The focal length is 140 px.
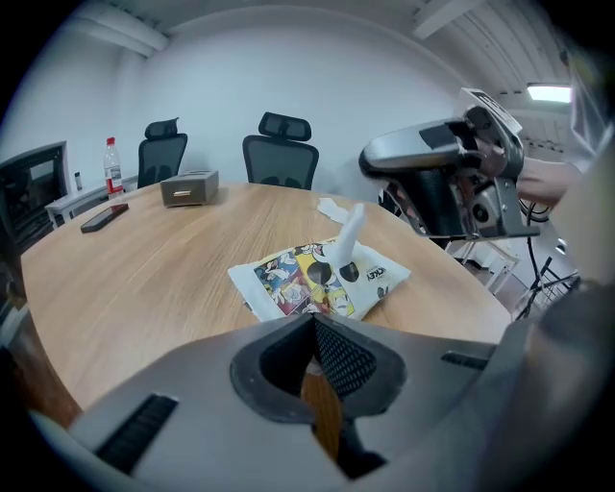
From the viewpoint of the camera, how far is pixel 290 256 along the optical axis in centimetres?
14.6

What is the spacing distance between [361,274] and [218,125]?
178.0 cm

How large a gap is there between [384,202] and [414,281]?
127.0cm

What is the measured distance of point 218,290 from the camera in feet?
0.415

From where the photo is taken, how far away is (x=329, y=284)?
0.122m

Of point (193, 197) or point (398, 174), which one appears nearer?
point (398, 174)

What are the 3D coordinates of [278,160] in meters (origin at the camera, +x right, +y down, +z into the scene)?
(-0.208, -0.558, 0.875)

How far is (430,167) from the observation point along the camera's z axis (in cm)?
8.7

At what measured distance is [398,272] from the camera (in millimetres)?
155

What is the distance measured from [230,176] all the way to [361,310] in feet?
5.442

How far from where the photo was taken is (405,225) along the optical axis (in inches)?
18.66

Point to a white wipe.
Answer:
[351,233]

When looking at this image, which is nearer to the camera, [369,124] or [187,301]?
[187,301]

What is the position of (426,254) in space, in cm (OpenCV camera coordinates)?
(27.4, 2.2, 28.7)

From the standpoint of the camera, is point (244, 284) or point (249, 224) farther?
point (249, 224)

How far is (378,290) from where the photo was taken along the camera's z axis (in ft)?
0.438

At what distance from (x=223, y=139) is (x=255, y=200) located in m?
1.346

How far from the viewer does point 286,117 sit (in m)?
0.793
